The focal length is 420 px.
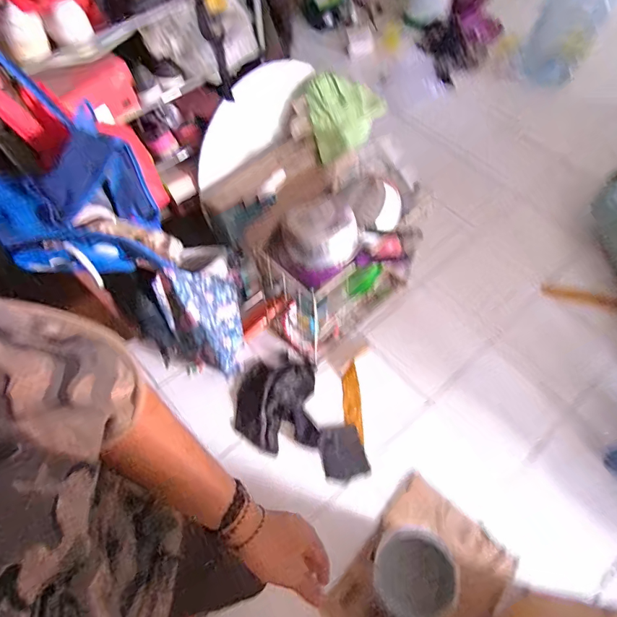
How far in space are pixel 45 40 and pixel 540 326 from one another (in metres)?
1.580

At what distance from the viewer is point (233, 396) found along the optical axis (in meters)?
1.298

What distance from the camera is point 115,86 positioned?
3.070 ft

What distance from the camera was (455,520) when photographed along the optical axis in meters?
1.150

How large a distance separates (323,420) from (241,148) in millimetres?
839

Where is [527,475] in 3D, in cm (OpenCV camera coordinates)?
(63.4, 48.4, 120.9)

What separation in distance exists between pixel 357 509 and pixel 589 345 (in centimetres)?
94.0

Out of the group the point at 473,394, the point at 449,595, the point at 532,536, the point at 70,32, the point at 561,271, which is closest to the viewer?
the point at 70,32

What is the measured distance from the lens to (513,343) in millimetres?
1416

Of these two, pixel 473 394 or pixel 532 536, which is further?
pixel 473 394

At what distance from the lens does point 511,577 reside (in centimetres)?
107.9

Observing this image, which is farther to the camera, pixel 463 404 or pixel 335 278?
pixel 463 404

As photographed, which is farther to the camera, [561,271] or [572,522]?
[561,271]

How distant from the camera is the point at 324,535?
1148 millimetres

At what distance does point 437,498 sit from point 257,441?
0.533m

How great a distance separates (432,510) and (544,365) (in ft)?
1.978

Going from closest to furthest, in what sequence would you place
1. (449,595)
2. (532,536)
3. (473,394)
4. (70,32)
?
(70,32) < (449,595) < (532,536) < (473,394)

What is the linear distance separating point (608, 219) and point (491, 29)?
1.415 metres

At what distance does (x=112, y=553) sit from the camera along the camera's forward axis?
0.391 m

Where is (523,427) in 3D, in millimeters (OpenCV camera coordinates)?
(646, 357, 1258)

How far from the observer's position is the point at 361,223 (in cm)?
103.1

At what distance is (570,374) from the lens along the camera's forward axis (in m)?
1.349

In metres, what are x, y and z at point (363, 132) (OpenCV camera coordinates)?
(0.161, -0.519, 1.233)
